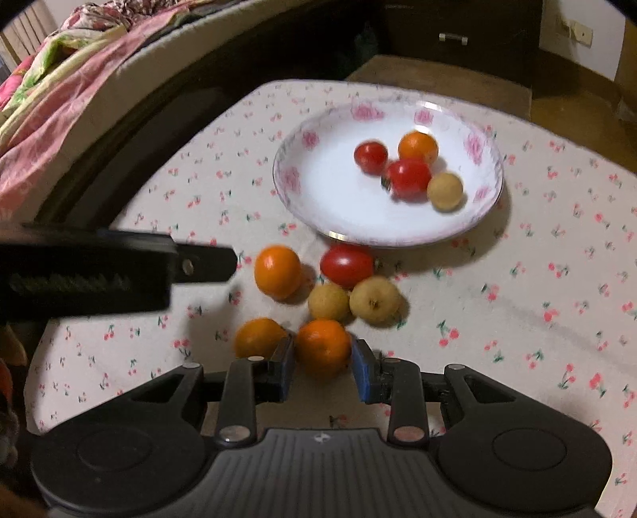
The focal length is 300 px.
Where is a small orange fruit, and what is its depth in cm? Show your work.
Position in the image: (277, 265)
Endpoints: (278, 245), (278, 300)
Size in pixels = 300 − 245 = 55 px
True size ≈ 3.7 cm
Distance = focal length × true size ÷ size in pixels = 300 × 3.7 ÷ 55 = 20.2 cm
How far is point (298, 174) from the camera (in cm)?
24.2
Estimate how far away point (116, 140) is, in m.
0.291
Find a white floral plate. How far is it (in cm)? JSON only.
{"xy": [319, 182], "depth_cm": 24.5}
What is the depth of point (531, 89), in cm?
64.7
